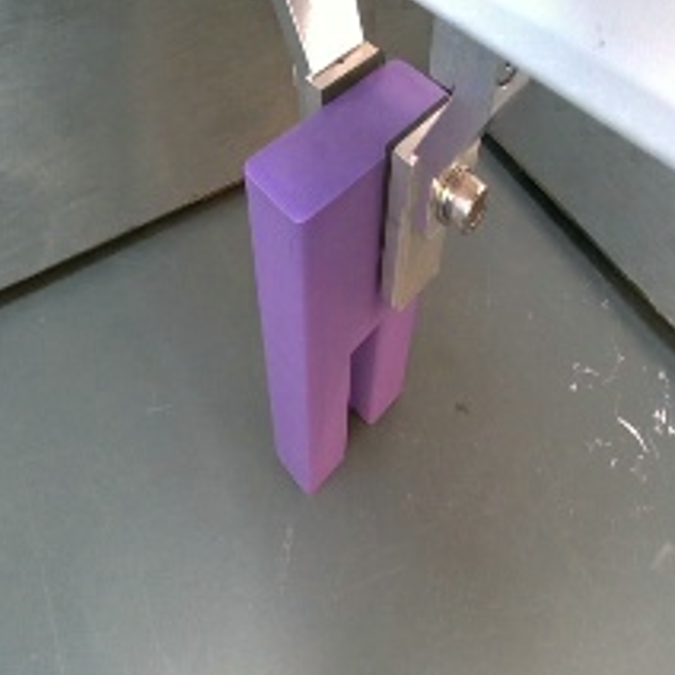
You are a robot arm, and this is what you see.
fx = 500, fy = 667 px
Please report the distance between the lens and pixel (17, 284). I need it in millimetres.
Around 225 millimetres.
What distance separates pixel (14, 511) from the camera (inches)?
It's roughly 6.9 inches from the lens.
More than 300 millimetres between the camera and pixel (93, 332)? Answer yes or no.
No.
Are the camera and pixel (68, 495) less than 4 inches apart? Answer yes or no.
No.
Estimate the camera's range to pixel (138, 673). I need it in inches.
6.0 inches from the camera.
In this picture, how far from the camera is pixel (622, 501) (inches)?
I'd say 7.2 inches.
